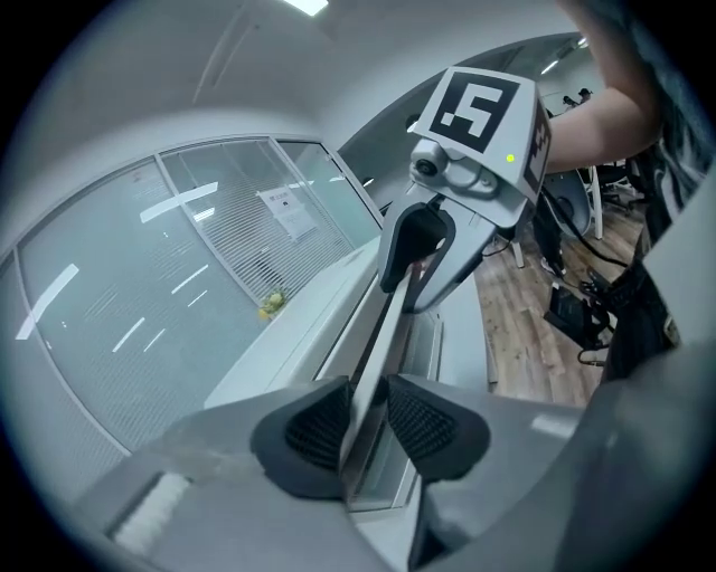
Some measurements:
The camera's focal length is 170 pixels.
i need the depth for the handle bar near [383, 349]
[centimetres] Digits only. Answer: 12.3
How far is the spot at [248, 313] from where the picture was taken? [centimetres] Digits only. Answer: 85.4
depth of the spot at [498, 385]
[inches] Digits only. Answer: 27.9
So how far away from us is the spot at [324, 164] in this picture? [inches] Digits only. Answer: 71.7
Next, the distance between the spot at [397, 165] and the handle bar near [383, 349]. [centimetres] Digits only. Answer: 535.4
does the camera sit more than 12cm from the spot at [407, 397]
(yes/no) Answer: no
